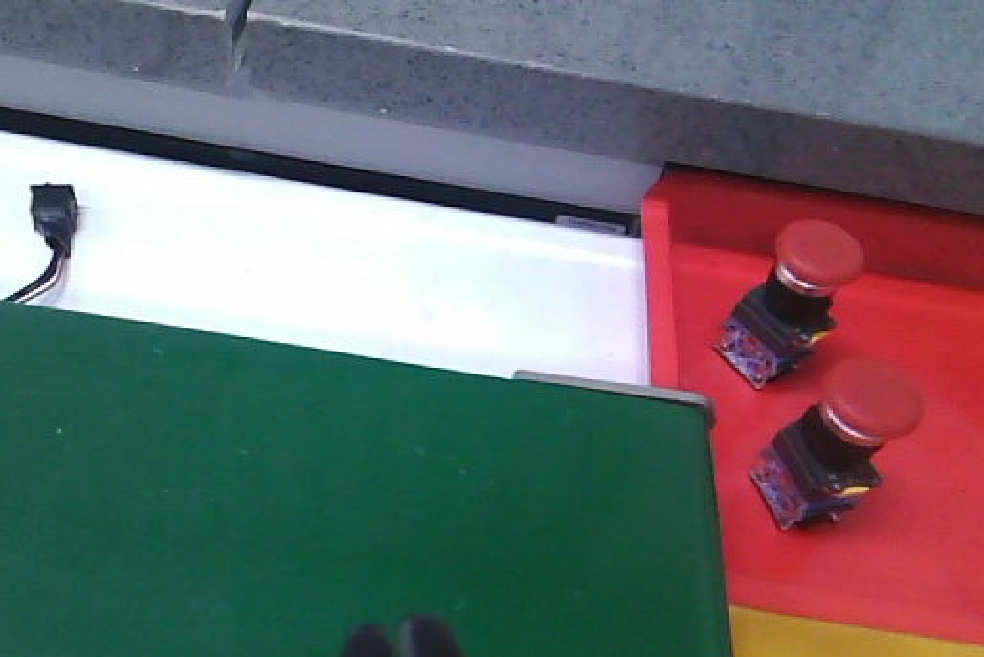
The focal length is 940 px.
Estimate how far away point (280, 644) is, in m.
0.29
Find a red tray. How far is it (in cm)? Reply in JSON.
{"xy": [916, 560], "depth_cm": 41.2}
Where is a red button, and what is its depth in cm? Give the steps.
Position in the image: (816, 249)
Edge pixels: (776, 254), (862, 254)
Span in the image = 862 - 776 = 86 px
Actual span ~ 3.6 cm
Depth = focal length * actual span / span in the image = 940 * 3.6 / 86 = 39.3 cm
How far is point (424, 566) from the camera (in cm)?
31.4
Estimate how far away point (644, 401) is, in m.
0.36
